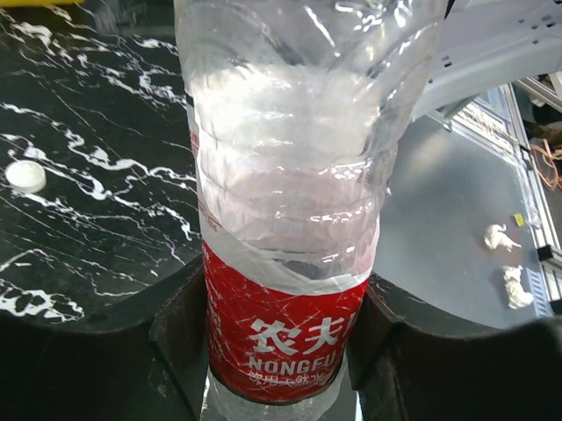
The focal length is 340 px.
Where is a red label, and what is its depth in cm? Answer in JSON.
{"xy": [276, 342], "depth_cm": 8.8}
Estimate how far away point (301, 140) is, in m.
0.069
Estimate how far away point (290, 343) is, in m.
0.088
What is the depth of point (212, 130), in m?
0.072
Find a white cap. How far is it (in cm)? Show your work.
Pixel: (26, 177)
Endpoints: (25, 160), (25, 192)
Size in pixels = 192 - 160 = 32 px
Physical size ≈ 3.3 cm
Distance from the camera = focal length * physical size / size in pixels = 340 * 3.3 / 32 = 35.1 cm
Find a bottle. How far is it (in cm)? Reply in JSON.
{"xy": [305, 88], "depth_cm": 6.6}
